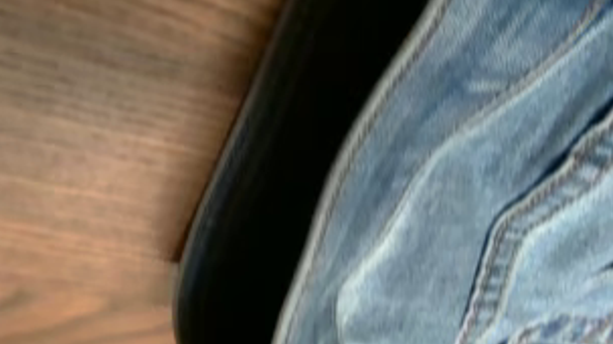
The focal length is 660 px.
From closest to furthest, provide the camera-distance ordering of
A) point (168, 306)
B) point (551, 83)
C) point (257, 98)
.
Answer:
point (551, 83) < point (257, 98) < point (168, 306)

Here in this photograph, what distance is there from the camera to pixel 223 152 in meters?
0.186

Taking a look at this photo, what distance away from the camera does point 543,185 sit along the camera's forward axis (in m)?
0.177

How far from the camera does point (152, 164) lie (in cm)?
18.1

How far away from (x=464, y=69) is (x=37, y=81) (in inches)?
3.89

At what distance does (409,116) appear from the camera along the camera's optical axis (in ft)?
0.480

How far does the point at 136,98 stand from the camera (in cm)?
16.7

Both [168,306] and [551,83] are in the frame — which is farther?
[168,306]

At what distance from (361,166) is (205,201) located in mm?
60

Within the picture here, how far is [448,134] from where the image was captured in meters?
0.156

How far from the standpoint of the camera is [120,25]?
0.501 feet

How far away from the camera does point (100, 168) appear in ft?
0.578

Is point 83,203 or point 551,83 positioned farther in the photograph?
point 83,203

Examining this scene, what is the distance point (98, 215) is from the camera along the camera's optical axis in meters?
0.186

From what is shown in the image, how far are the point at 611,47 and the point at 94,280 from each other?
0.152m

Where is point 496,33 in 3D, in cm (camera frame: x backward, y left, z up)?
(-13.8, -3.7, 2.8)

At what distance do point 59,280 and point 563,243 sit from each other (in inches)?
5.74

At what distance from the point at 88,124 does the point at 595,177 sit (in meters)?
0.129

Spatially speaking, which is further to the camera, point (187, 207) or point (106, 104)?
point (187, 207)

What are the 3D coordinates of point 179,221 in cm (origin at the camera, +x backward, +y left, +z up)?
(-19.8, 3.9, -1.5)

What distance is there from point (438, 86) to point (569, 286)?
0.315 feet

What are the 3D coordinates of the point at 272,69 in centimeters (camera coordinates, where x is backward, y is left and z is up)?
(-17.3, 1.0, 2.7)

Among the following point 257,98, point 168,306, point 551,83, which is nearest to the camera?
point 551,83
